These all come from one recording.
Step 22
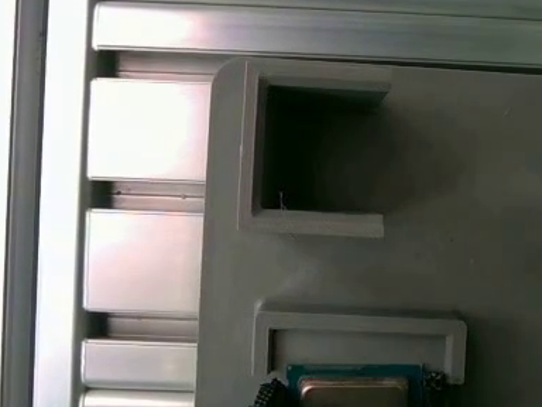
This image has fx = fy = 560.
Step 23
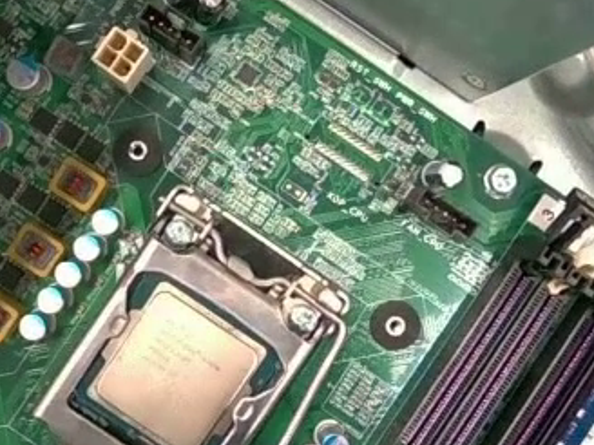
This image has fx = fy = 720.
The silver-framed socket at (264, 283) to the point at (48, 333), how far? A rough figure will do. It comes to 54 millimetres.
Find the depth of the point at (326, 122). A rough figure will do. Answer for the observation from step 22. About 162 millimetres from the camera.
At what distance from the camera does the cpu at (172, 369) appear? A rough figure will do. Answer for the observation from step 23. The camera is 167 millimetres from the cpu at (172, 369).
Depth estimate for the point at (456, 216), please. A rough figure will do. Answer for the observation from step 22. Around 161 millimetres.
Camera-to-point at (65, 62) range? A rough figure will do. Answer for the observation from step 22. Maybe 174 millimetres.
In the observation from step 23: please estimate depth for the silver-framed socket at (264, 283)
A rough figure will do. I'd estimate 174 millimetres.
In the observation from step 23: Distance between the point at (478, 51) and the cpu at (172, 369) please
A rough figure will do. Around 100 millimetres, point to point.
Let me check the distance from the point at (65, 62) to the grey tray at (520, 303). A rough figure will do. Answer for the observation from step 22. Somewhere around 155 millimetres.
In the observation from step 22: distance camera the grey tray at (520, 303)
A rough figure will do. 161 millimetres.
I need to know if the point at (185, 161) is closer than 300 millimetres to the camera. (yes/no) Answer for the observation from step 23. yes
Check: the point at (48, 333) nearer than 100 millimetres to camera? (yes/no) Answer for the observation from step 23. no
